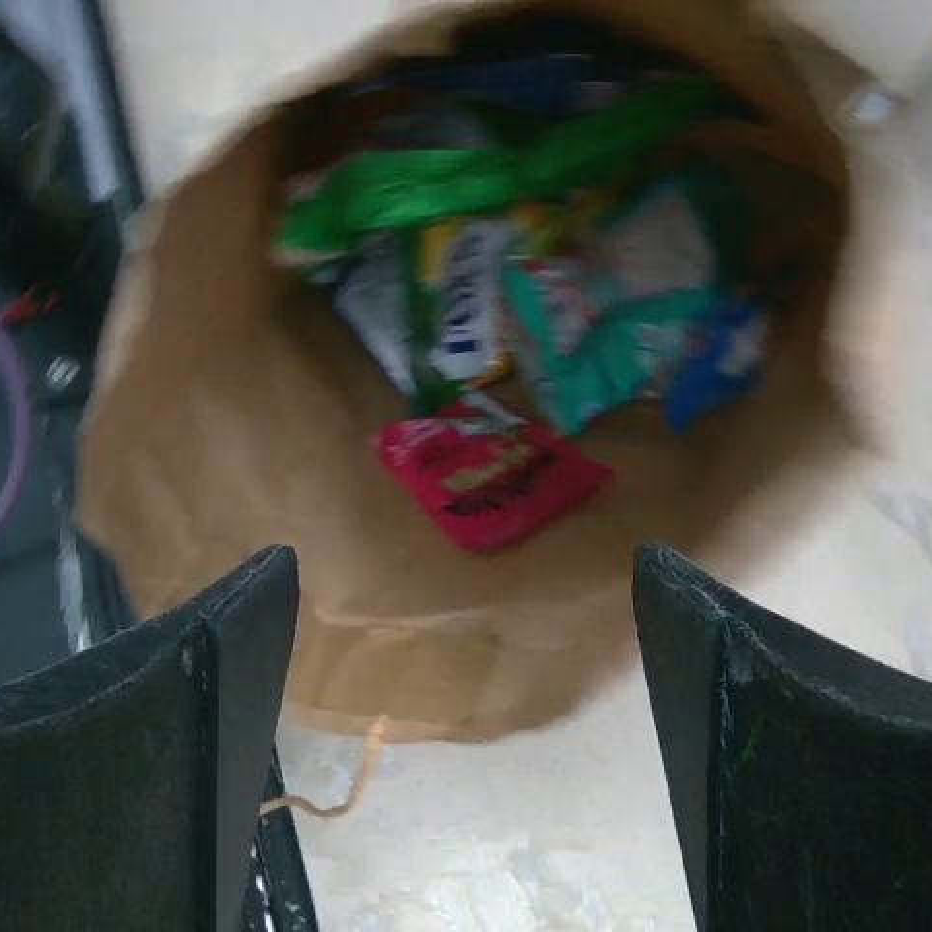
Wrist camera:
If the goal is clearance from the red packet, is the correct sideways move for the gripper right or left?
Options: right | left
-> left
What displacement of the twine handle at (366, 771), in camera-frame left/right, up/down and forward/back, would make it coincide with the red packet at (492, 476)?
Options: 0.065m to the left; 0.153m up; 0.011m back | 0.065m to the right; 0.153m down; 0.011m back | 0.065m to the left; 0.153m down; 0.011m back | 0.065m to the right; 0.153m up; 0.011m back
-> 0.065m to the right; 0.153m up; 0.011m back
